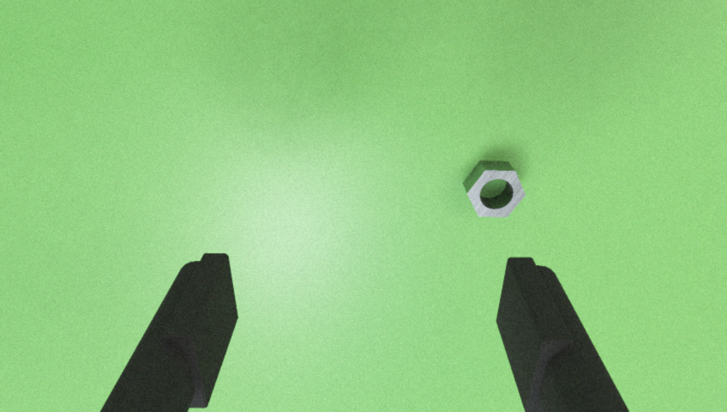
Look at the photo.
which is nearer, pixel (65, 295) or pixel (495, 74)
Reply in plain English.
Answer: Pixel (495, 74) is nearer the lens.
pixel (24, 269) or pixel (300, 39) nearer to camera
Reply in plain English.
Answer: It looks like pixel (300, 39) is nearer.
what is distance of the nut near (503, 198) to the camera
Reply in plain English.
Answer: 190 millimeters.
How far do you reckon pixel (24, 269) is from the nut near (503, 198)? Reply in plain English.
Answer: Estimated: 205 millimeters.
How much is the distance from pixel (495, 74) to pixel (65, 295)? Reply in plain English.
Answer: Looks like 205 millimeters.
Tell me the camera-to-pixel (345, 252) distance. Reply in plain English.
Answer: I'd estimate 207 millimeters.
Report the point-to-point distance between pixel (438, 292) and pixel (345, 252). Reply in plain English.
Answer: Just about 46 millimeters.
